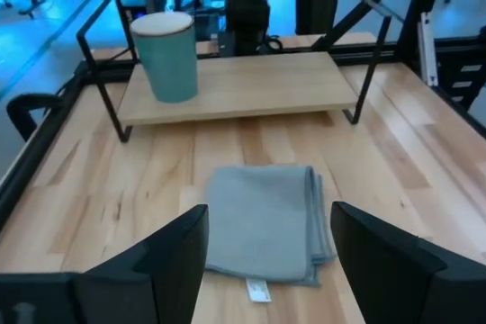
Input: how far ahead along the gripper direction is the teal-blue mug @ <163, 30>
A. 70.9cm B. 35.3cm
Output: B
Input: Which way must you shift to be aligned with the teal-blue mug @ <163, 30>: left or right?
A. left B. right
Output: A
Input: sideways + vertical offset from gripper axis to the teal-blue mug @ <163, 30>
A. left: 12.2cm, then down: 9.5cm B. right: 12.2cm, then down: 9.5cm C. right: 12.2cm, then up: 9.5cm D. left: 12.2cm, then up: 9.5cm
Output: D
